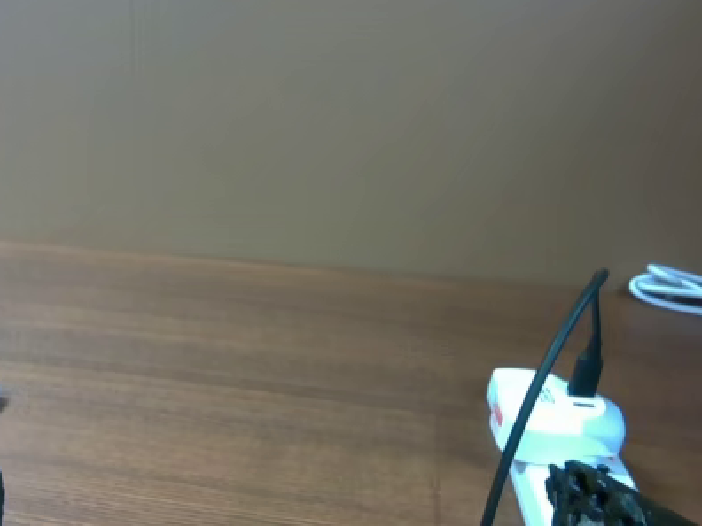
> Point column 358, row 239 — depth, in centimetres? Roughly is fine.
Point column 358, row 239 appears at a camera distance of 63 cm.
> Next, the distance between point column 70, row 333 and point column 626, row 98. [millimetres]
Straight-line distance, point column 70, row 333 to point column 626, row 98: 545 mm.
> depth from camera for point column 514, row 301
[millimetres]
Seen from the camera, point column 514, row 301 lies at a depth of 607 mm.
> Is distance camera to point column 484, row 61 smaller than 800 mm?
yes
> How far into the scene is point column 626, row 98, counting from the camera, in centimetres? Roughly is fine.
Looking through the camera, point column 626, row 98 is about 57 cm away.
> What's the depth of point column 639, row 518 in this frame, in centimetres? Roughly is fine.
From where the picture was taken, point column 639, row 518 is about 8 cm away.
